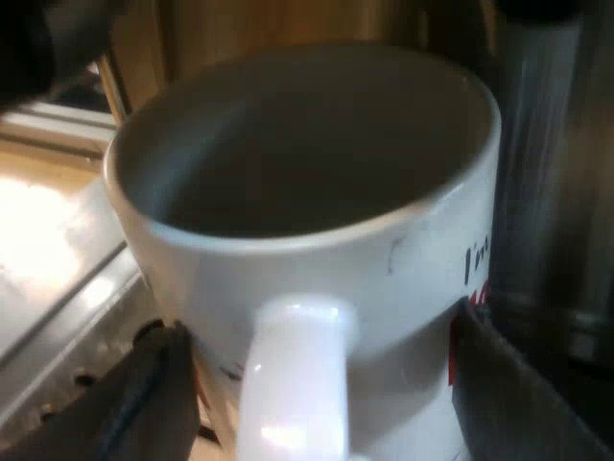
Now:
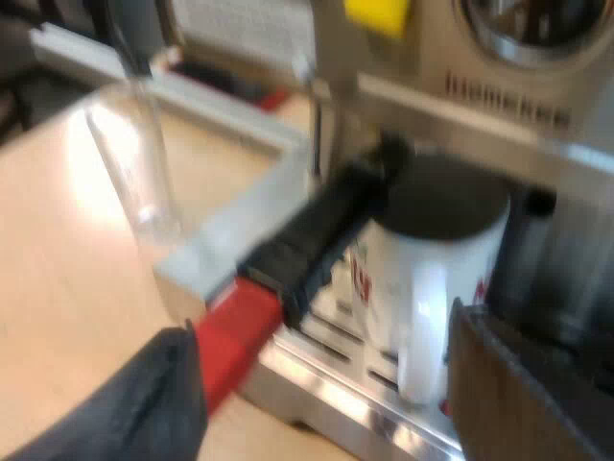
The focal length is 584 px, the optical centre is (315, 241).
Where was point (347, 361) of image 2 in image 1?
out of view
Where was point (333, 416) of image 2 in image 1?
out of view
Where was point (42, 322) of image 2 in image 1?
out of view
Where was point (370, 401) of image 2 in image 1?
out of view
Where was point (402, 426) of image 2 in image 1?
out of view
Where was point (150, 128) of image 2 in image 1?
out of view
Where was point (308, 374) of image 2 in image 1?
out of view
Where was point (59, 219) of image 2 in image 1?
out of view
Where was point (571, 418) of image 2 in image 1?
on the gripper
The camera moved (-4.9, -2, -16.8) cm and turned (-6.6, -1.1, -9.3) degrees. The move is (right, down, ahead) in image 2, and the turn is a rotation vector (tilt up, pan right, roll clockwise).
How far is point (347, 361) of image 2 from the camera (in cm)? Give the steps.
In image 1: out of view, so can't triangulate
Estimated depth: about 34.3 cm
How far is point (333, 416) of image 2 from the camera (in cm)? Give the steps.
In image 1: out of view, so can't triangulate
Estimated depth: about 33.0 cm
